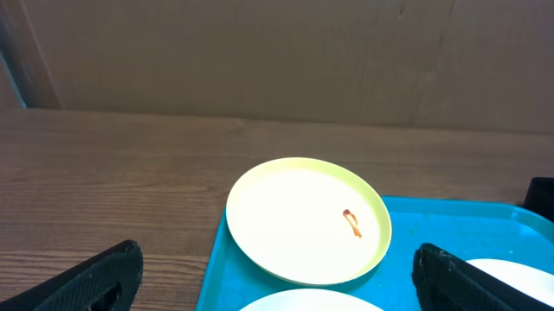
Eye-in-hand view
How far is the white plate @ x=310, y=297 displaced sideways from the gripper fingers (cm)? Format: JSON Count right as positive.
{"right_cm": 2.8}
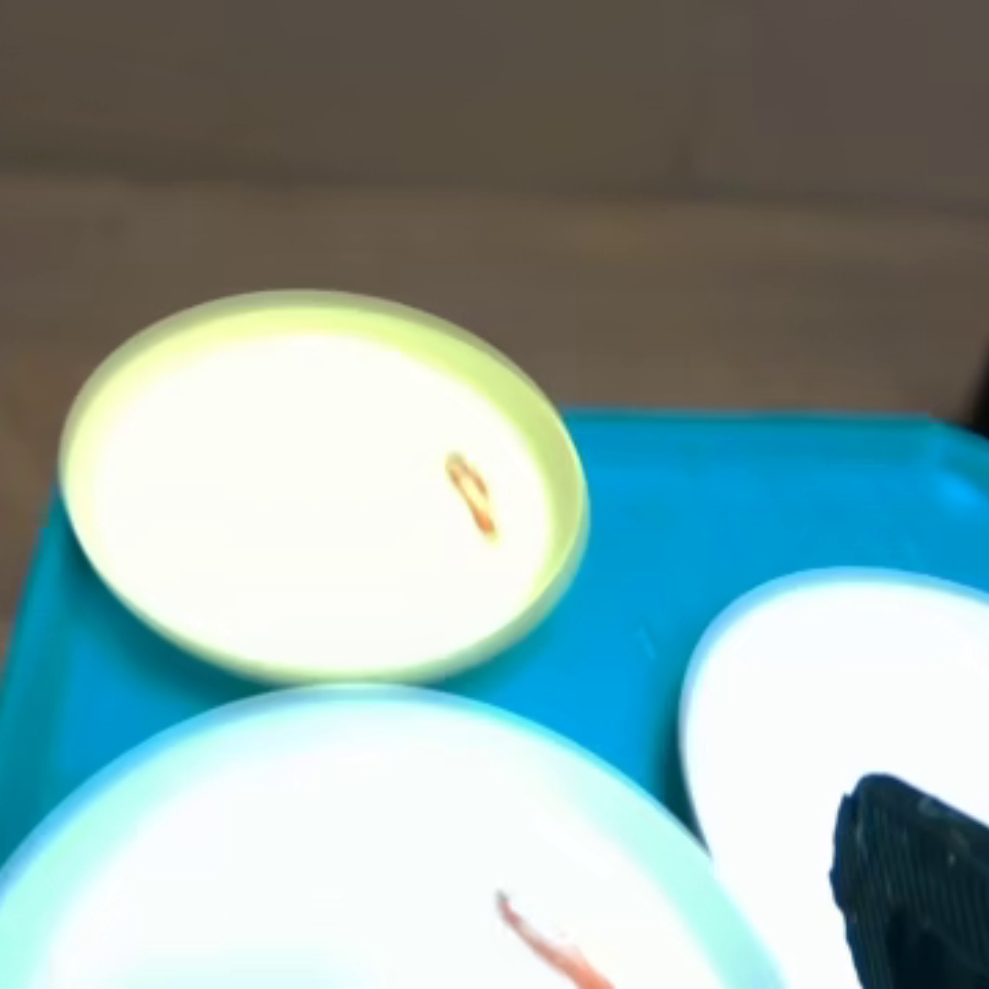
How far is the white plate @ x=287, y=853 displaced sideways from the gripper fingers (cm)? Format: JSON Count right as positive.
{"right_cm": -3.0}
